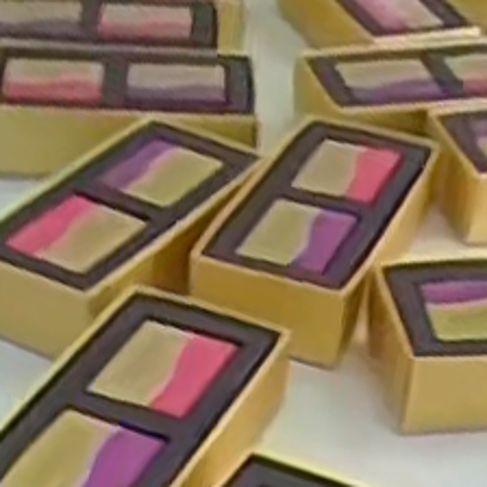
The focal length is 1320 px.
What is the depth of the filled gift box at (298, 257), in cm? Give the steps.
Endpoints: (425, 138), (294, 358)
Physical size ≈ 9.4 cm
Size in the image = √((425 − 294)² + (358 − 138)²) = 256 px
Distance = focal length × physical size ÷ size in the image = 1320 × 9.4 ÷ 256 = 48.5 cm
